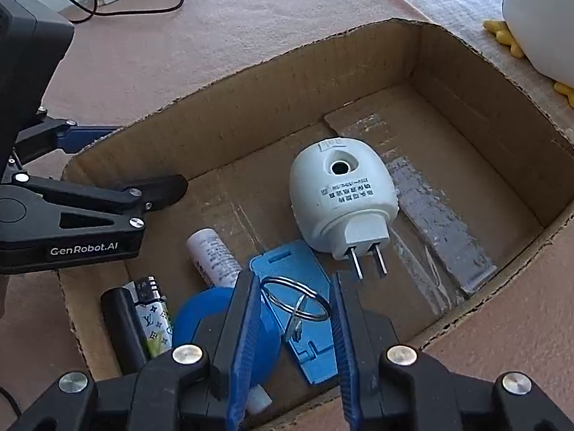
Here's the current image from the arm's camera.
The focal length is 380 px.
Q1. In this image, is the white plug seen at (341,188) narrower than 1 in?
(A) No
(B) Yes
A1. A

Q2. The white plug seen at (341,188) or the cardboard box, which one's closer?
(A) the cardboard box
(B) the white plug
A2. B

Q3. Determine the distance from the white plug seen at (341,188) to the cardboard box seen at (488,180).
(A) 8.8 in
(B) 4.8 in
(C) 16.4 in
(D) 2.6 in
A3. B

